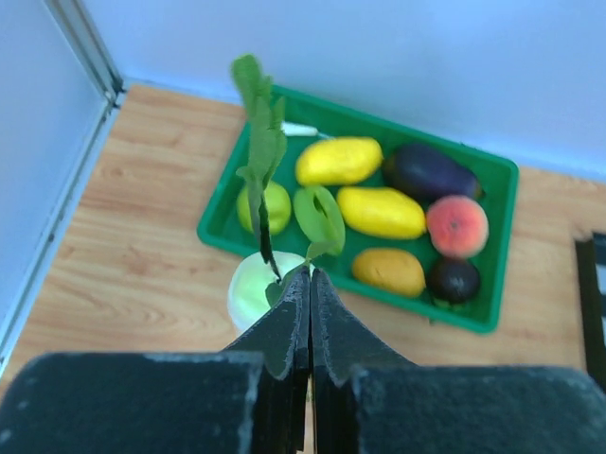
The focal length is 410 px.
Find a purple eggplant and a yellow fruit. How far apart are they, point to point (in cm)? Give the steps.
Purple eggplant: at (423, 172), depth ≈ 53.1 cm
Yellow fruit: at (382, 213), depth ≈ 52.2 cm
Offset in the image plane ≈ 7.7 cm
Depth offset = 53.1 − 52.2 = 0.9 cm
Straight-line distance = √(offset in the image plane² + depth offset²) = √(7.7² + 0.9²) = 7.8 cm
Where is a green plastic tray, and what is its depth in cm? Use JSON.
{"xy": [336, 120], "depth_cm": 57.9}
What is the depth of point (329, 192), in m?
0.569
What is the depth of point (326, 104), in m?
0.565
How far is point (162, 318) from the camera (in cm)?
50.3
